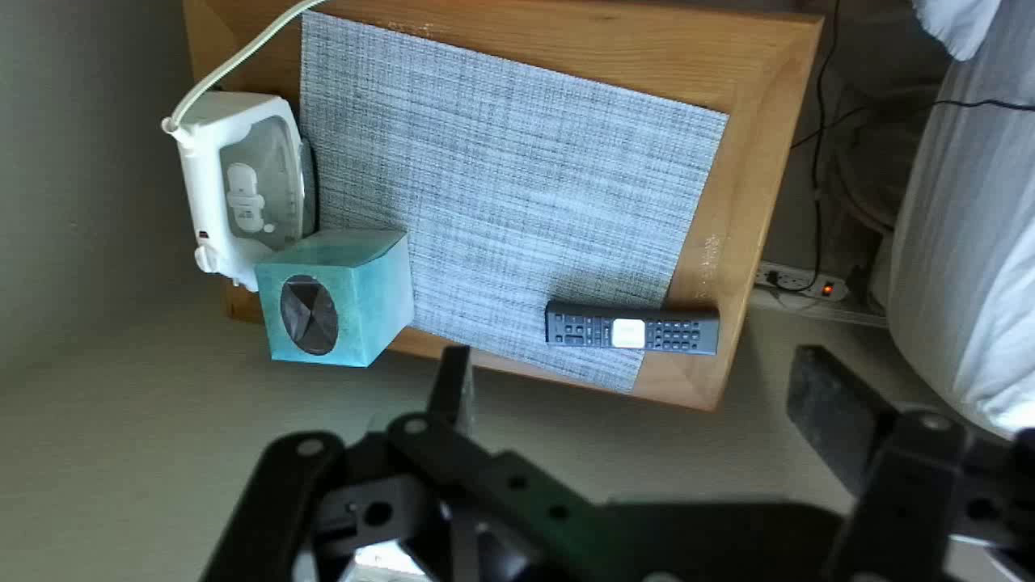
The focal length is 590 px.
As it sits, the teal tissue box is 12.7 centimetres tall.
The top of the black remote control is 2.9 centimetres above the work surface.
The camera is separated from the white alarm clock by 64.3 centimetres.
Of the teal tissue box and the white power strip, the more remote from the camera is the white power strip.
